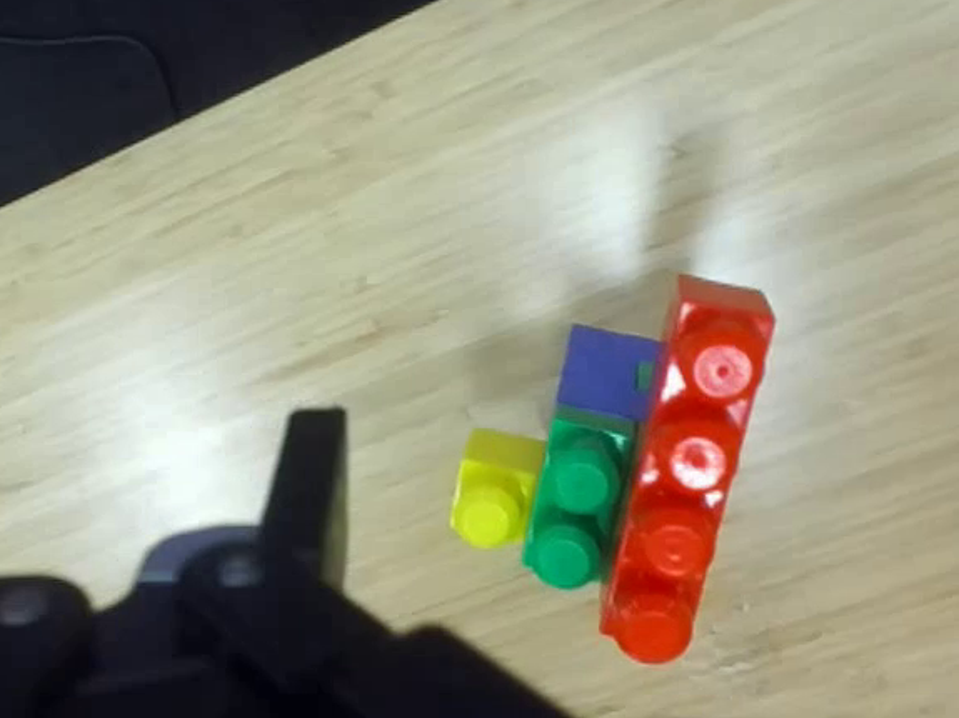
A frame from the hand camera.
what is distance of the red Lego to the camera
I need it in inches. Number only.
15.7
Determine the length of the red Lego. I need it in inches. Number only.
5.4
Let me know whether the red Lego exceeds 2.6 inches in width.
No
